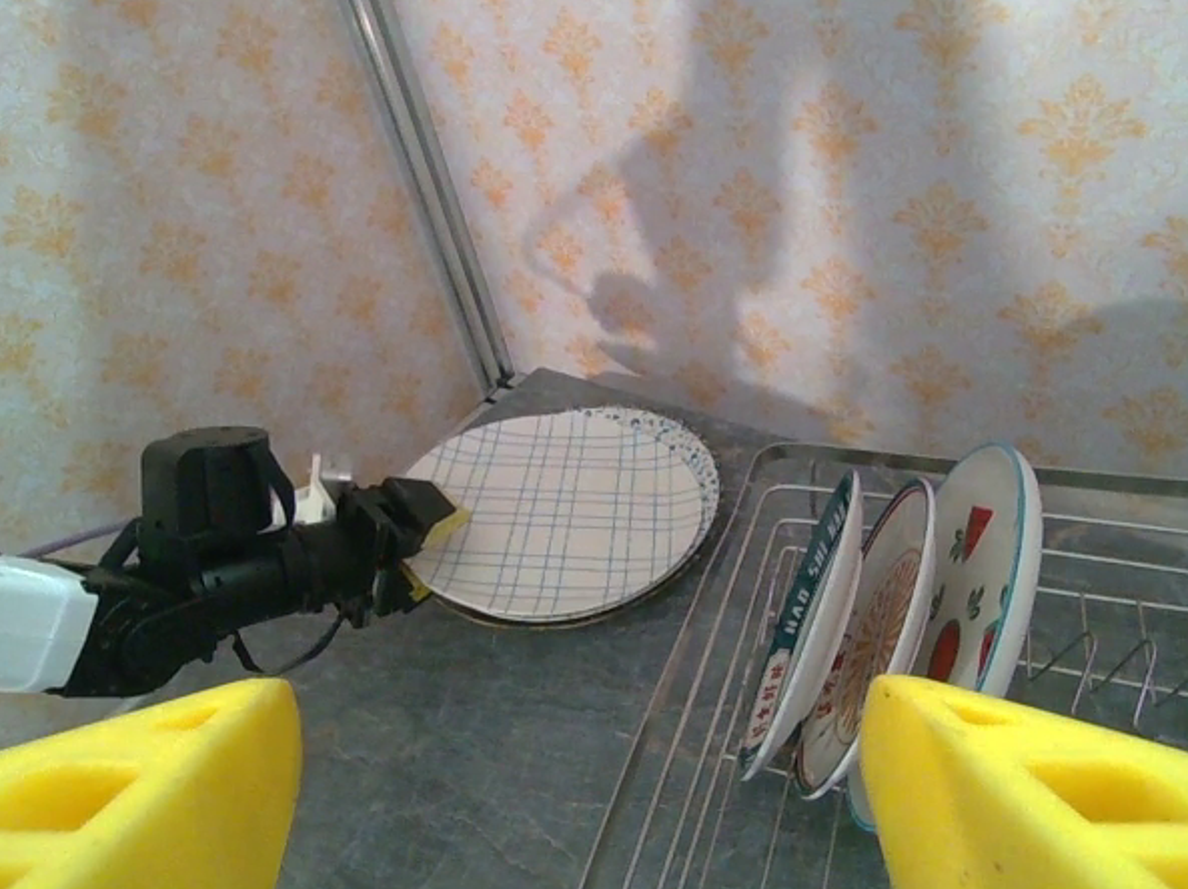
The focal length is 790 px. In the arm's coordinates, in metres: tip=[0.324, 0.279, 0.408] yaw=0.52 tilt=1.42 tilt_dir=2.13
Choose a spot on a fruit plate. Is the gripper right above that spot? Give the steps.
Fruit plate: at (974, 557)
Spot straight below the gripper: below the image
Gap right in the image ≈ 0.154 m
Gap up in the image ≈ 0.236 m
Image right, in the arm's axes = (cos(yaw), sin(yaw)) = (cos(0.52), sin(0.52)) = (0.868, 0.497)
Image up, in the arm's axes = (-sin(yaw), cos(yaw)) = (-0.497, 0.868)
Move = gap right × image right + gap up × image up = 0.154 × (0.868, 0.497) + 0.236 × (-0.497, 0.868) = (0.016, 0.281) m
Target = tip + move = (0.324, 0.279) + (0.016, 0.281) = (0.340, 0.560) m
Length of the move = √(0.016² + 0.281²) = 0.281 m
Lined up (within 0.02 m)? 0.281 ≥ 0.02, so no
